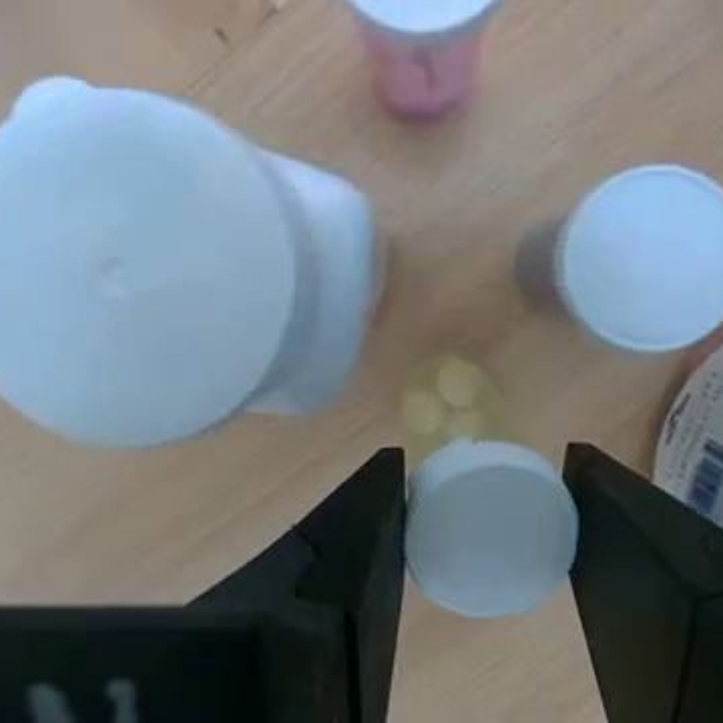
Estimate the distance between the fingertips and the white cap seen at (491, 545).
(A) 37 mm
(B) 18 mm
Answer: B
